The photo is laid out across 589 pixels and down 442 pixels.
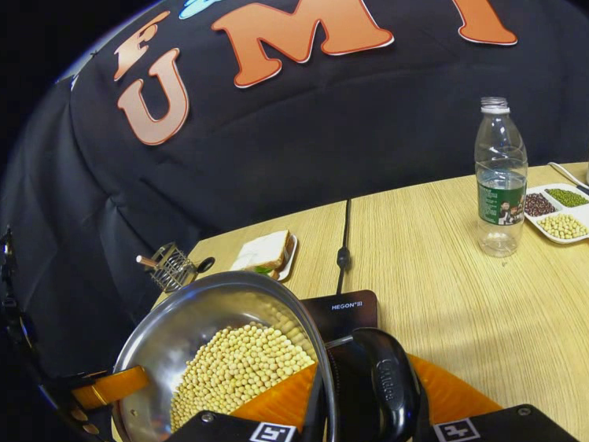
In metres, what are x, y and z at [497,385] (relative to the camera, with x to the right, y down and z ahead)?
(0.168, 0.163, 0.119)

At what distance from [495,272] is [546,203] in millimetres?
195

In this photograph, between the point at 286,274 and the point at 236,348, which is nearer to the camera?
the point at 236,348

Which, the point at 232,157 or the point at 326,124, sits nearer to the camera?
the point at 326,124

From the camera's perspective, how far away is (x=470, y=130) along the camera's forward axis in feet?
1.44

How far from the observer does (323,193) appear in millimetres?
621

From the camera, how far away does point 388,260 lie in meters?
0.34

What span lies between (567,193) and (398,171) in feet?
1.26

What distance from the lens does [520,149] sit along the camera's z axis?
171mm

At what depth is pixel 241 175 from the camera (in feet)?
2.05

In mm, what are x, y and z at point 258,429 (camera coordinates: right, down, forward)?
(-20, 78, 58)

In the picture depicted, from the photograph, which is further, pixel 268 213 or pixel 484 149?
pixel 268 213

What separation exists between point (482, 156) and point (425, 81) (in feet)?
1.15

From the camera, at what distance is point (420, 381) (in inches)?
3.23

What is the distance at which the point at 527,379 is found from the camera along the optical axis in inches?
4.09

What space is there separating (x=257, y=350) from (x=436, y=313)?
19.9 centimetres

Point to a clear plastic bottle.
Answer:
[502,178]

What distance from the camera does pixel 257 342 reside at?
8.71 inches
